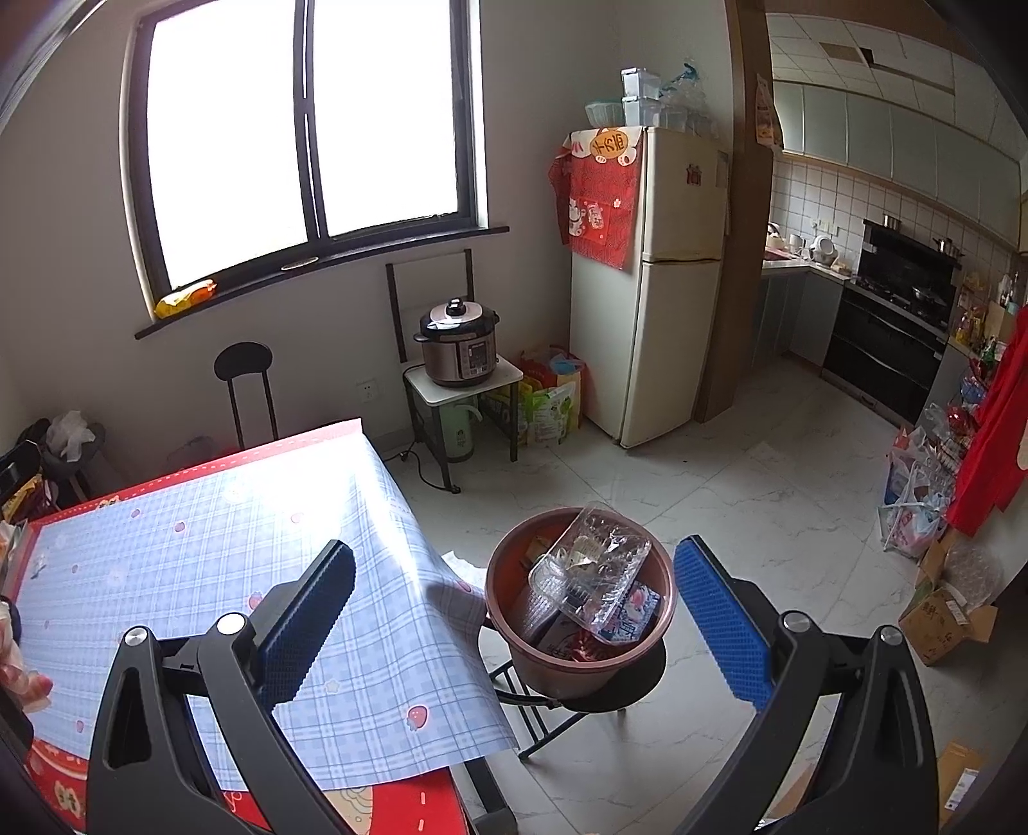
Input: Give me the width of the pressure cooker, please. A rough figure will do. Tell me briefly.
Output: Probably around 29 centimeters.
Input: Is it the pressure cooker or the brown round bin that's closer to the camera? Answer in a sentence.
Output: That would be the brown round bin.
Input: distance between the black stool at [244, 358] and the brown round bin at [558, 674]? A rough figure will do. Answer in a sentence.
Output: The distance is about 130 centimeters.
